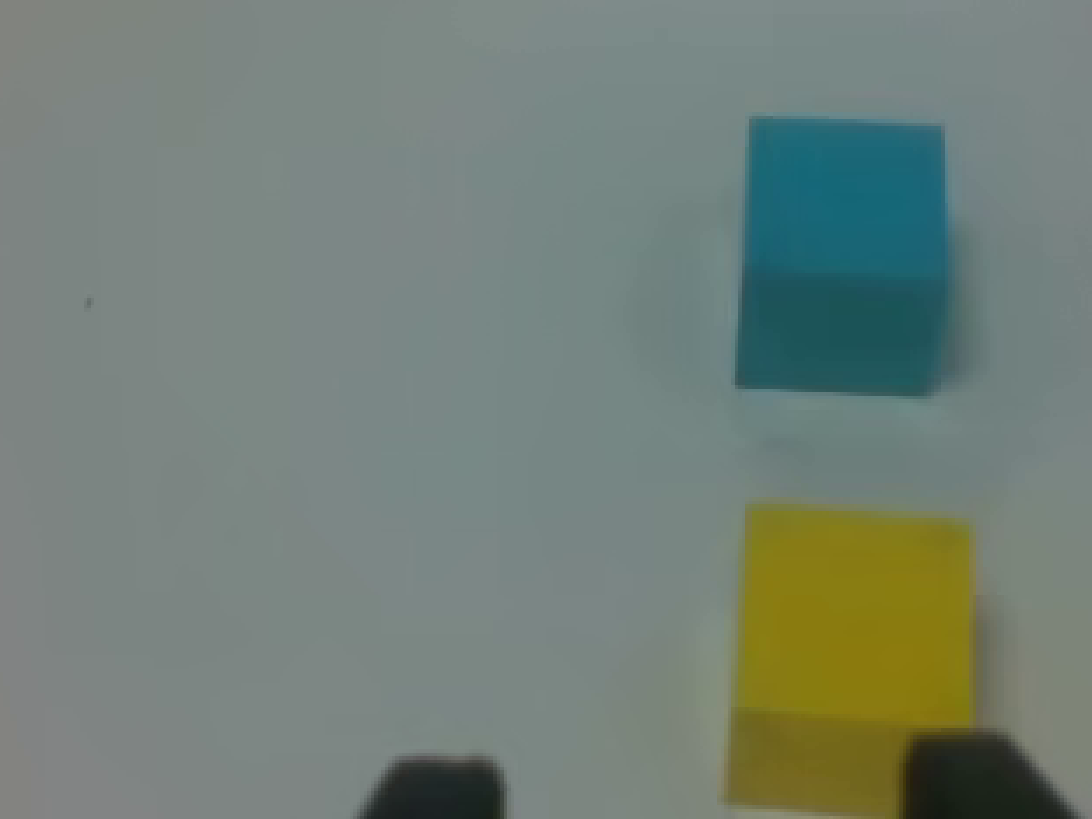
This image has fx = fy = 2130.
What gripper opening do I need for the yellow cube at pixel 855,649?
(A) 0.4 cm
(B) 3.9 cm
(C) 0.9 cm
(D) 1.9 cm
B
Let me know the depth of the blue cube at pixel 848,253.
(A) 21.1 cm
(B) 40.3 cm
B
